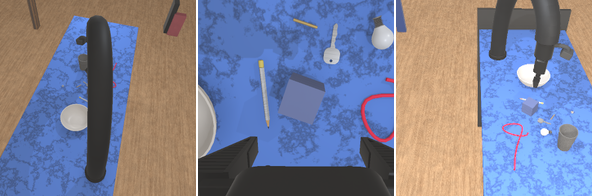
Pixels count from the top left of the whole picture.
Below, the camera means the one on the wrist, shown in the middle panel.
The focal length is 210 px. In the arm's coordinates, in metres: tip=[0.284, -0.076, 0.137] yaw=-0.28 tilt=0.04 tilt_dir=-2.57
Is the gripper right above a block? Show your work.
Block: at (302, 98)
Where the gripper would land: (311, 94)
Offset right in the image ~ -0.012 m
Offset up in the image ~ -0.006 m
Image right, in the arm's axes = (cos(yaw), sin(yaw)) = (cos(-0.28), sin(-0.28)) = (0.961, -0.276)
Image up, in the arm's axes = (-sin(yaw), cos(yaw)) = (0.276, 0.961)
Move = offset right * image right + offset up * image up = -0.012 * (0.961, -0.276) + (-0.006) * (0.276, 0.961) = (-0.013, -0.002) m
Target = tip + move = (0.284, -0.076) + (-0.013, -0.002) = (0.271, -0.078) m
Length of the move = sqrt((-0.013)**2 + (-0.002)**2) = 0.013 m
Lined up (within 0.02 m)? 0.013 < 0.02, so yes
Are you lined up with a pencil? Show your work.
Pencil: at (264, 91)
Where the gripper would land: (311, 94)
Offset right in the image ~ -0.070 m
Offset up in the image ~ -0.008 m
Image right, in the arm's axes = (cos(yaw), sin(yaw)) = (cos(-0.28), sin(-0.28)) = (0.961, -0.276)
Image up, in the arm's axes = (-sin(yaw), cos(yaw)) = (0.276, 0.961)
Move = offset right * image right + offset up * image up = -0.070 * (0.961, -0.276) + (-0.008) * (0.276, 0.961) = (-0.069, 0.012) m
Target = tip + move = (0.284, -0.076) + (-0.069, 0.012) = (0.215, -0.064) m
Length of the move = sqrt((-0.069)**2 + 0.012**2) = 0.070 m
Lined up (within 0.02 m)? 0.070 >= 0.02, so no
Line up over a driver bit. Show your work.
Driver bit: at (305, 23)
Where the gripper would land: (311, 94)
Offset right in the image ~ -0.010 m
Offset up in the image ~ 0.086 m
Image right, in the arm's axes = (cos(yaw), sin(yaw)) = (cos(-0.28), sin(-0.28)) = (0.961, -0.276)
Image up, in the arm's axes = (-sin(yaw), cos(yaw)) = (0.276, 0.961)
Move = offset right * image right + offset up * image up = -0.010 * (0.961, -0.276) + 0.086 * (0.276, 0.961) = (0.014, 0.085) m
Target = tip + move = (0.284, -0.076) + (0.014, 0.085) = (0.298, 0.009) m
Length of the move = sqrt(0.014**2 + 0.085**2) = 0.086 m
Lined up to begin with (within 0.02 m)? 0.086 >= 0.02, so no
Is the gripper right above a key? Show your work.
Key: at (332, 50)
Where the gripper would land: (311, 94)
Offset right in the image ~ 0.026 m
Offset up in the image ~ 0.051 m
Image right, in the arm's axes = (cos(yaw), sin(yaw)) = (cos(-0.28), sin(-0.28)) = (0.961, -0.276)
Image up, in the arm's axes = (-sin(yaw), cos(yaw)) = (0.276, 0.961)
Move = offset right * image right + offset up * image up = 0.026 * (0.961, -0.276) + 0.051 * (0.276, 0.961) = (0.039, 0.042) m
Target = tip + move = (0.284, -0.076) + (0.039, 0.042) = (0.323, -0.034) m
Length of the move = sqrt(0.039**2 + 0.042**2) = 0.057 m
Lined up (within 0.02 m)? 0.057 >= 0.02, so no
